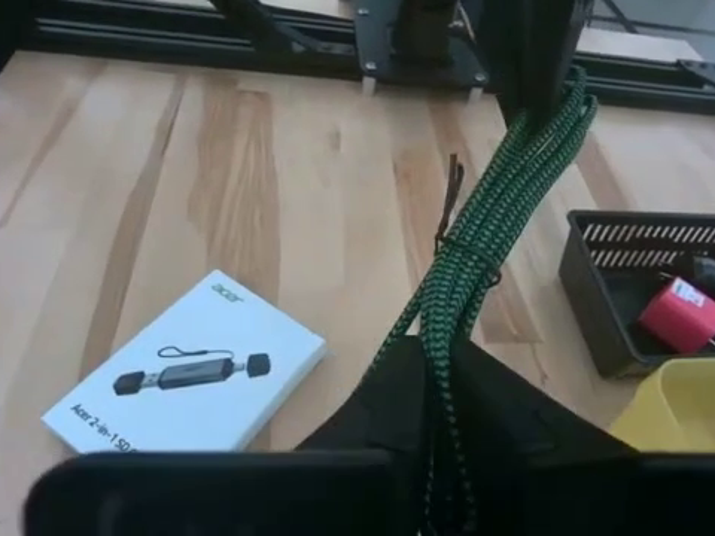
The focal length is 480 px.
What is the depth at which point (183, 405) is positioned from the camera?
245 millimetres

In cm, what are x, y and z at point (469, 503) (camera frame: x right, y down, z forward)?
(1.9, 4.1, 8.1)

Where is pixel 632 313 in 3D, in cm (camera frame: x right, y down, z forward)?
(19.7, 3.2, 33.2)

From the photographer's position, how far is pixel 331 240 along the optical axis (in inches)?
13.65

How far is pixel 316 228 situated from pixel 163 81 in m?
0.217

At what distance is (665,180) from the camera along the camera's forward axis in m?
0.439

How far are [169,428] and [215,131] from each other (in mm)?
254

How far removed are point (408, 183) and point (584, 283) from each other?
160 millimetres

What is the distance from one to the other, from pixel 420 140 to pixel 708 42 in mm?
3474

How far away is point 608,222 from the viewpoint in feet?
1.054

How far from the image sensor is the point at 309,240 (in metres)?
0.344

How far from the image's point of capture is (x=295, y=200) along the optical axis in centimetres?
36.7

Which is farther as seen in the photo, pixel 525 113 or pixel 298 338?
pixel 298 338

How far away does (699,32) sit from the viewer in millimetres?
2898

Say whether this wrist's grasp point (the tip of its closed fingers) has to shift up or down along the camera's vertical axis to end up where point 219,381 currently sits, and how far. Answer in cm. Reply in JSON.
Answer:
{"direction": "down", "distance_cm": 4.0}

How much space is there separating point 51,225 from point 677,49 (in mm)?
726

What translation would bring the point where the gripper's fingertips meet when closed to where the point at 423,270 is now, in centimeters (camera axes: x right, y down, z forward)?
(3.0, -1.8, 23.2)

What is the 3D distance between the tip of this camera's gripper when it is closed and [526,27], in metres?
0.100

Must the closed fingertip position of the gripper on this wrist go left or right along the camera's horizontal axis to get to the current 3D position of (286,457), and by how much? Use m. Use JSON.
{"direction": "left", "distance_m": 0.022}

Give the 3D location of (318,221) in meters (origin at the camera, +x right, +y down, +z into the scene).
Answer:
(-0.028, -0.034, 0.357)

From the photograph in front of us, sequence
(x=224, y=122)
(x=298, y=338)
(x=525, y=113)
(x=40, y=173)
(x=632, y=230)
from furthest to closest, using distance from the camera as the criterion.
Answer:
(x=224, y=122) → (x=40, y=173) → (x=632, y=230) → (x=298, y=338) → (x=525, y=113)

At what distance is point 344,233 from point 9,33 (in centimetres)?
34.6

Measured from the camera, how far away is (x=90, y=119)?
0.396 meters

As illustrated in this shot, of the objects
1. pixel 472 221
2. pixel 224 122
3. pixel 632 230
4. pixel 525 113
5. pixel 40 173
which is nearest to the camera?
pixel 472 221

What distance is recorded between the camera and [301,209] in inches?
14.26

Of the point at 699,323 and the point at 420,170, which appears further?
the point at 420,170

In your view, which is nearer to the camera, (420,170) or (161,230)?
(161,230)
